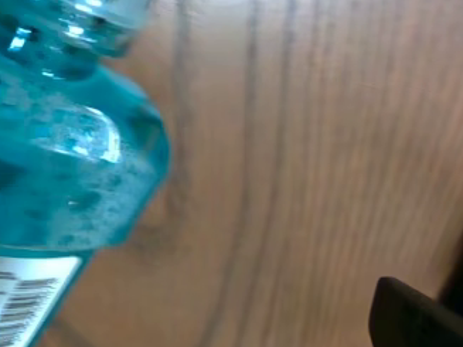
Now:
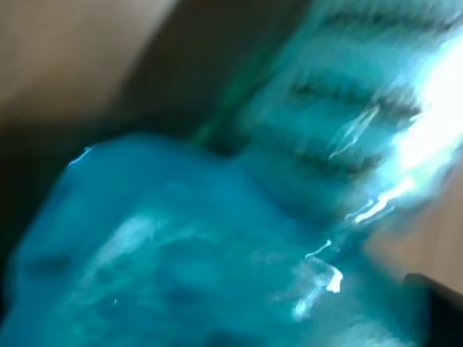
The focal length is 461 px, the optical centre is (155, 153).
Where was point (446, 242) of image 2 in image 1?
[244, 114]
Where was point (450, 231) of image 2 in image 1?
[245, 103]
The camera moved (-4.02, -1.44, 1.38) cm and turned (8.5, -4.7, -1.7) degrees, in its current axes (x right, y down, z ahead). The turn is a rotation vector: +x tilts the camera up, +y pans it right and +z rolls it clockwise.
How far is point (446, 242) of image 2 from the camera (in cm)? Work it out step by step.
In image 1: (244, 114)
Lens distortion: small
Without the rotation = (244, 114) rotated by (-8.5, 4.7, 1.7) degrees = (284, 186)
Shift in x = 284 − 446 = -162 px
Pixels from centre = 284 − 155 = 129 px
Depth = (focal length × move right − pixels from centre × move ahead) / shift = (461 × (-4.02) − 129 × 1.38) / (-162) = (-1853.22 − 178.02) / (-162) = -2031.24 / (-162) = 12.5 cm
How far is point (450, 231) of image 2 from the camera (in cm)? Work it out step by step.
In image 1: (245, 103)
Lens distortion: small
Without the rotation = (245, 103) rotated by (-8.5, 4.7, 1.7) degrees = (285, 175)
Shift in x = 285 − 450 = -165 px
Pixels from centre = 285 − 155 = 130 px
Depth = (focal length × move right − pixels from centre × move ahead) / shift = (461 × (-4.02) − 130 × 1.38) / (-165) = (-1853.22 − 179.4) / (-165) = -2032.62 / (-165) = 12.3 cm
